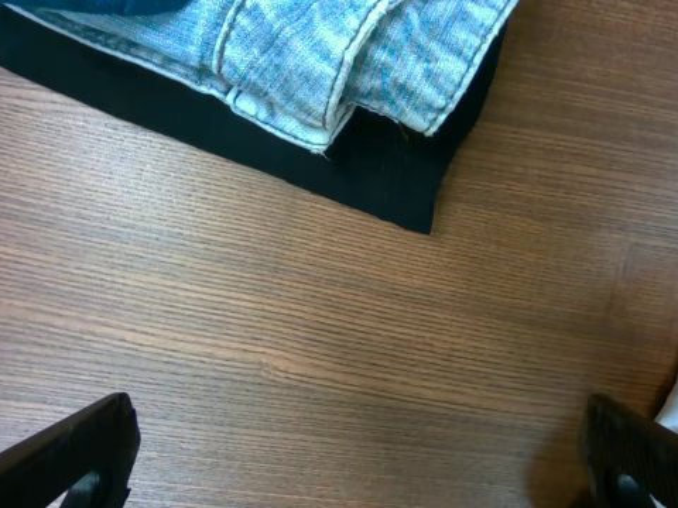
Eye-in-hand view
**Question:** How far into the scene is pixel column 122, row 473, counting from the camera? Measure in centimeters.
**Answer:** 9.2

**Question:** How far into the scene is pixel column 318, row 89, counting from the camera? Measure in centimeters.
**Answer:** 13.6

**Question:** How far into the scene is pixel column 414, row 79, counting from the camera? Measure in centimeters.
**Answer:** 13.9

